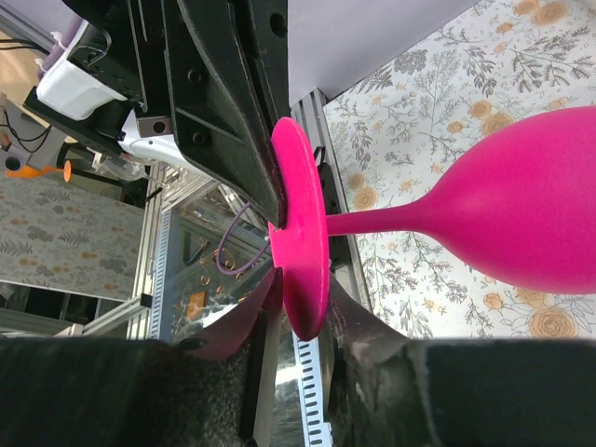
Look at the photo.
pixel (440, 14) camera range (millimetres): 636
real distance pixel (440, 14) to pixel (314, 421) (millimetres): 688
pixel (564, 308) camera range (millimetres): 355
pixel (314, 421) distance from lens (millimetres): 467
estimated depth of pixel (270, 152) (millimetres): 139
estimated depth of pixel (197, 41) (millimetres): 136
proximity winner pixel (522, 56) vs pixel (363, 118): pixel (522, 56)
